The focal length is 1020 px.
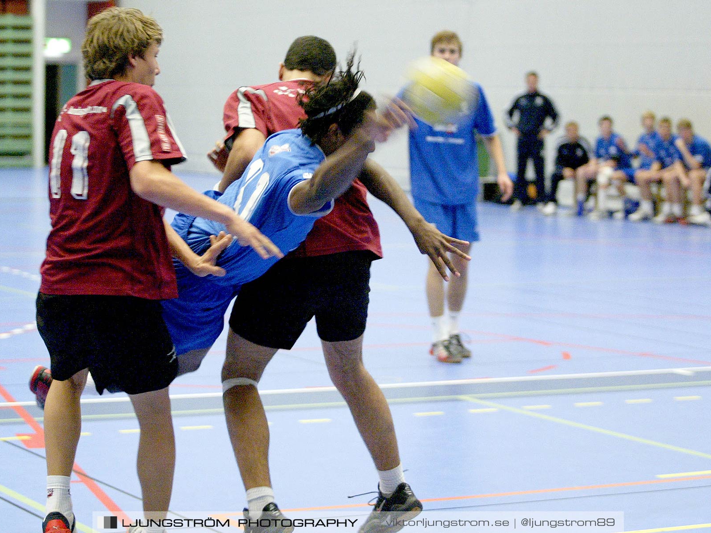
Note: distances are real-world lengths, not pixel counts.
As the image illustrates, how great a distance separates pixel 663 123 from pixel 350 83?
1444 cm

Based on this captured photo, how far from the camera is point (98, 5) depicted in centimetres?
2889

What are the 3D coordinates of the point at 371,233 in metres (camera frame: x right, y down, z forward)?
(0.06, -0.12, 3.71)

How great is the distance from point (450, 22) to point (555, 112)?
12.7 ft

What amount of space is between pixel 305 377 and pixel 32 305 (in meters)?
3.40

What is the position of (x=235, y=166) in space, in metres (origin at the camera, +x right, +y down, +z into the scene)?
(-0.44, -0.36, 3.72)

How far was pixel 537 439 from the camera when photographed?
192 inches

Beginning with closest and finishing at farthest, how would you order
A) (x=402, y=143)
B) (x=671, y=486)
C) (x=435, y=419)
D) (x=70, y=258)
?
(x=70, y=258) < (x=671, y=486) < (x=435, y=419) < (x=402, y=143)

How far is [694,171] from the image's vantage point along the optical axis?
52.7 ft

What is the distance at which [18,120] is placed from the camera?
28.2 m

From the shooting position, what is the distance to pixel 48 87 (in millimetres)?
30303

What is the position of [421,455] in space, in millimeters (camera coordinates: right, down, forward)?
(299, 850, 4597)

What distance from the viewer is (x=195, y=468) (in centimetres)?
434

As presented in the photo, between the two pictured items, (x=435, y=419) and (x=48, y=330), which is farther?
(x=435, y=419)

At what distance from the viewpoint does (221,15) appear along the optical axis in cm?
2737

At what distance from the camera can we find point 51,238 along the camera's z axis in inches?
128

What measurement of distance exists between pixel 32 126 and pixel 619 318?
23.2 m

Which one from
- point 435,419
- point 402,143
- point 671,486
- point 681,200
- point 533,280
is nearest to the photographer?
point 671,486

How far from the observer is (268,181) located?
322 cm

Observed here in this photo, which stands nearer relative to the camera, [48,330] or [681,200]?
[48,330]

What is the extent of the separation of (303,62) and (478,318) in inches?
190

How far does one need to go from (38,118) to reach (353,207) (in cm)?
2643

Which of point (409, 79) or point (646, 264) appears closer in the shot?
point (409, 79)
